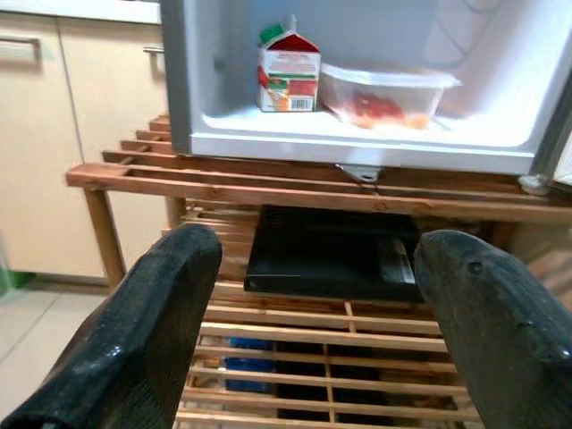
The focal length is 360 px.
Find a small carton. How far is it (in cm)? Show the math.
Pixel: (290, 76)
Edges: (258, 64), (320, 64)
Size in the image = 320 - 258 = 62 px
True size ≈ 7.4 cm
Depth = focal length * true size / size in the image = 360 * 7.4 / 62 = 43.0 cm
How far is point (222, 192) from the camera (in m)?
0.35
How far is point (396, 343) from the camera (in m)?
0.43
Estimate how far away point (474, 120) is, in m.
0.46
